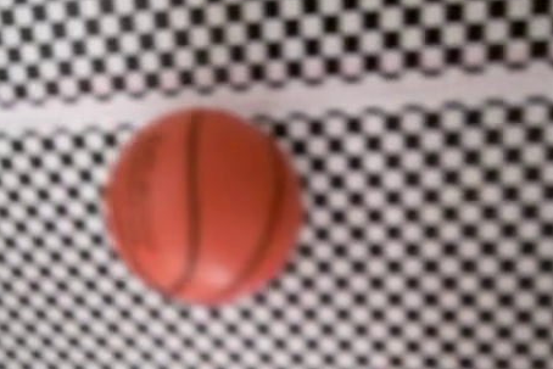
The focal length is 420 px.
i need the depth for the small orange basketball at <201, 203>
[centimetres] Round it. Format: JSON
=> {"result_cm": 11}
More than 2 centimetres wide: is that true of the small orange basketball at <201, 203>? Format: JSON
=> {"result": true}
